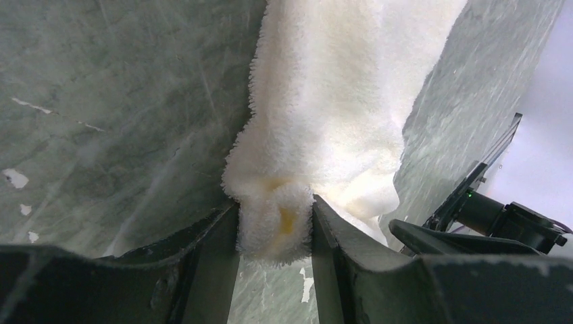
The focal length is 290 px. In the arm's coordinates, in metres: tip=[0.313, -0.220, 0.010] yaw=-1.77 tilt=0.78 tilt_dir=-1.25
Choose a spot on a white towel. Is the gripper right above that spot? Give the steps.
White towel: pixel (346, 55)
Going straight down, the gripper lands at: (273, 197)
Error right in the picture ~ 0.035 m
Error up in the picture ~ 0.067 m
Picture right, in the arm's axes = (cos(yaw), sin(yaw)) = (cos(-1.77), sin(-1.77)) = (-0.198, -0.980)
Picture up, in the arm's axes = (-sin(yaw), cos(yaw)) = (0.980, -0.198)
Move = error right * picture right + error up * picture up = 0.035 * (-0.198, -0.980) + 0.067 * (0.980, -0.198) = (0.059, -0.048) m
New position = tip + move = (0.313, -0.220) + (0.059, -0.048) = (0.372, -0.268) m
Distance to move = sqrt(0.059**2 + (-0.048)**2) = 0.076 m
Lined up (within 0.02 m)? 0.076 >= 0.02, so no
